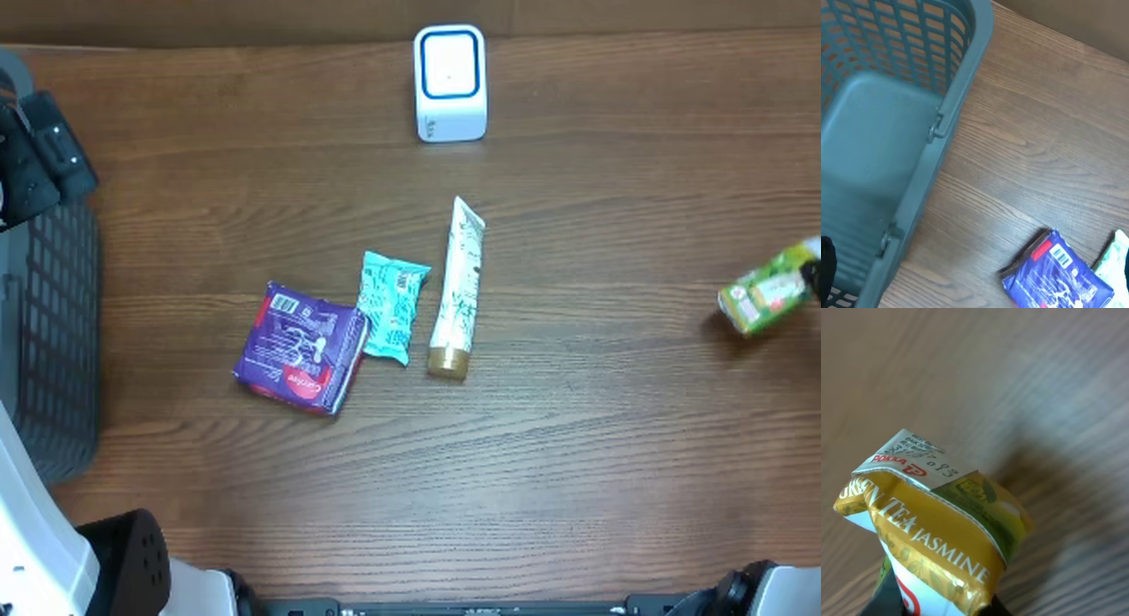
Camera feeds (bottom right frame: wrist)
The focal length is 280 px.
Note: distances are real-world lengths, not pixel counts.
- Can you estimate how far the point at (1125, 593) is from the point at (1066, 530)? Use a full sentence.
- The Euclidean distance from the point at (1066, 530) to the point at (1125, 593) measures 4.1 cm.
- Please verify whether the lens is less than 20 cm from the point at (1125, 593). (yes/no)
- yes
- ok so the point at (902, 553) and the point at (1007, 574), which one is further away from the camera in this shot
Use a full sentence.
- Of the point at (902, 553) and the point at (1007, 574), the more distant from the viewpoint is the point at (1007, 574).
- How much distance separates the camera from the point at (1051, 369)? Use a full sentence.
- The range from the camera to the point at (1051, 369) is 16.3 cm.
